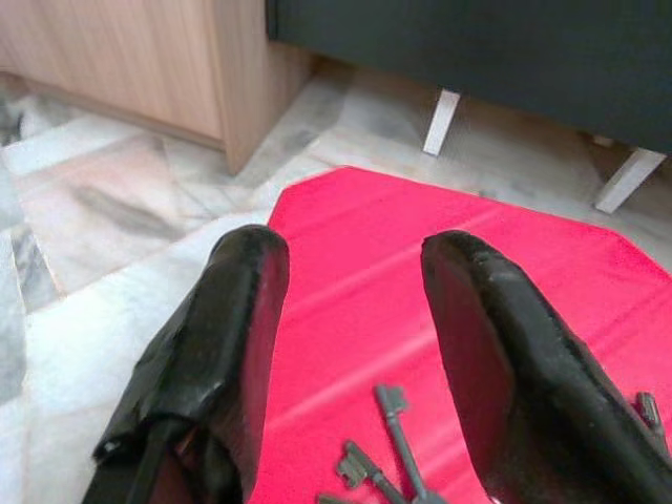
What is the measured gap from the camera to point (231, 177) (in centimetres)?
90.8

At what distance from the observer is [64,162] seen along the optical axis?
89.3cm

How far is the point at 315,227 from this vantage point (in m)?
0.28

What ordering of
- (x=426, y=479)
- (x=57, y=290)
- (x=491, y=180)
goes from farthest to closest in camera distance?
(x=491, y=180), (x=57, y=290), (x=426, y=479)

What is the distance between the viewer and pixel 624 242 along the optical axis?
0.958 ft

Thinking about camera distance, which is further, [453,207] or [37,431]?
[37,431]

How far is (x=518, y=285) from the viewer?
6.9cm

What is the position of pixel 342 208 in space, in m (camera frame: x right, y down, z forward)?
(0.006, -0.025, 0.290)

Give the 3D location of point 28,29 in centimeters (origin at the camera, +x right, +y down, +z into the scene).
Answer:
(-57.2, -40.1, 80.4)

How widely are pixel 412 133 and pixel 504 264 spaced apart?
1037 mm

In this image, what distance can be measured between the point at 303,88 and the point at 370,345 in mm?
1002

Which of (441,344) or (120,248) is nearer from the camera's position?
(441,344)

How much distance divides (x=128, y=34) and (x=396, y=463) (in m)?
0.79

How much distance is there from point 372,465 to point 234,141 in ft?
2.46

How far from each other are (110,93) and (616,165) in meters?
1.16

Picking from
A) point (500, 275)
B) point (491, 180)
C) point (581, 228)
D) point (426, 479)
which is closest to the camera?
point (500, 275)

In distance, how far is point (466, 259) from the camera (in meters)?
0.08

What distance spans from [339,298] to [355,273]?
20 mm

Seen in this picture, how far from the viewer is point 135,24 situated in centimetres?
70.0

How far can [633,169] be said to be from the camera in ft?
2.75

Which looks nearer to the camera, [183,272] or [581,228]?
[581,228]

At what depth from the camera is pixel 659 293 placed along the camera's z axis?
26.8 cm

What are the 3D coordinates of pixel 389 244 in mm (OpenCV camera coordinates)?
(36, 0, 281)
